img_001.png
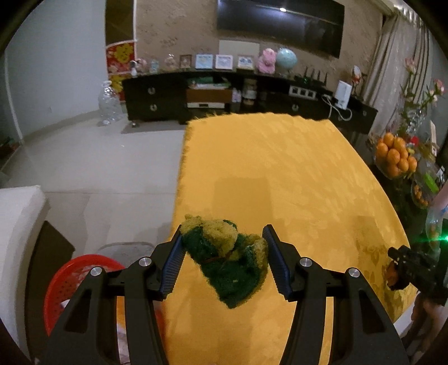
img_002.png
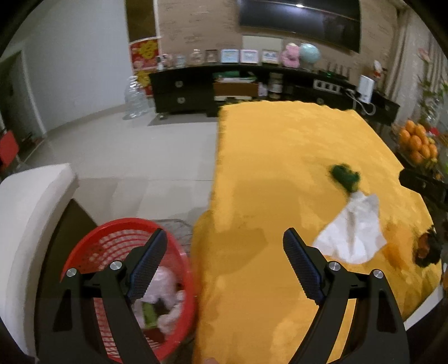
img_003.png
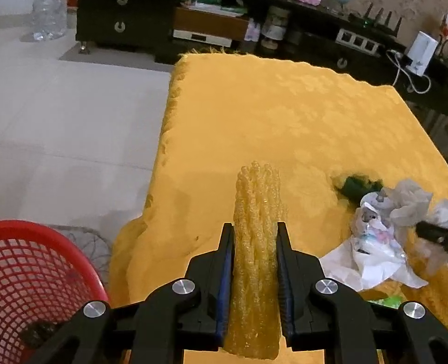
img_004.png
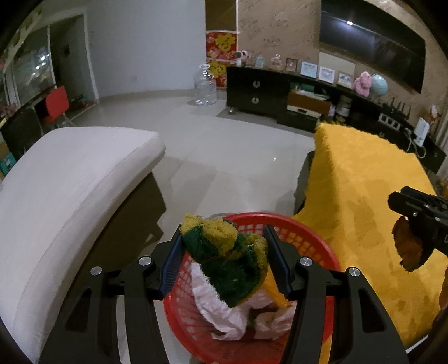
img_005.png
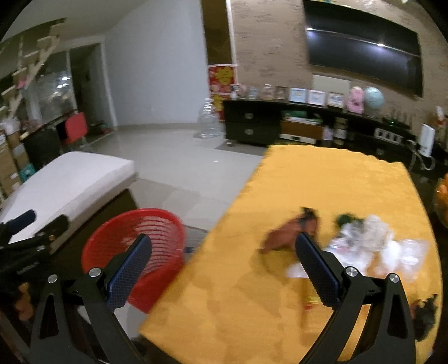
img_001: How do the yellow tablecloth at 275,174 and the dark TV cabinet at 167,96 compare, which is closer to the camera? yellow tablecloth
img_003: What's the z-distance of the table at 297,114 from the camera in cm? 44.9
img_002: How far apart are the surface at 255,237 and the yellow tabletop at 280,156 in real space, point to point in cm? 17.9
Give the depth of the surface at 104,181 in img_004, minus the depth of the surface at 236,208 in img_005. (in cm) -8.5
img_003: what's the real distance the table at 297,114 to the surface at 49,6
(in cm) 164.3
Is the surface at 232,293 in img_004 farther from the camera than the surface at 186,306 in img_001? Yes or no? No.
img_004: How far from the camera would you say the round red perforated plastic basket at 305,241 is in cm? 21.3
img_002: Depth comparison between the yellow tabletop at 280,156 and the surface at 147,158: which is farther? surface at 147,158
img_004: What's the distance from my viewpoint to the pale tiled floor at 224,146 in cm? 108.1
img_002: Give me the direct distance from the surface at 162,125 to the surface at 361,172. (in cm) 137.3
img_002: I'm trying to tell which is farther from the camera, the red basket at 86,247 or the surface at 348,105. surface at 348,105
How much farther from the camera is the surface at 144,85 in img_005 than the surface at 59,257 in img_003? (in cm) 206.7
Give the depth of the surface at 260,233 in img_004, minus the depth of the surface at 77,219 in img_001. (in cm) -39.5
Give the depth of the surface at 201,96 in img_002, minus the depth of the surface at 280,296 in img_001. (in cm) 104.4
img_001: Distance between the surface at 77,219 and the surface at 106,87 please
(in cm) 128.8
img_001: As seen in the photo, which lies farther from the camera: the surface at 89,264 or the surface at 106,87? surface at 106,87
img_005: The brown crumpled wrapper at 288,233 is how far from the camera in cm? 22.5
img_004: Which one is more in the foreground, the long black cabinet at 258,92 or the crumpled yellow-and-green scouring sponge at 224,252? crumpled yellow-and-green scouring sponge
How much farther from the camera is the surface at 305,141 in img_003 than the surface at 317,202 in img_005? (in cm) 5.6
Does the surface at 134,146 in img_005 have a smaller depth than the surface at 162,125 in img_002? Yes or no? No.
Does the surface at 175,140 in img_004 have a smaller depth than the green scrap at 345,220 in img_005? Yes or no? No.
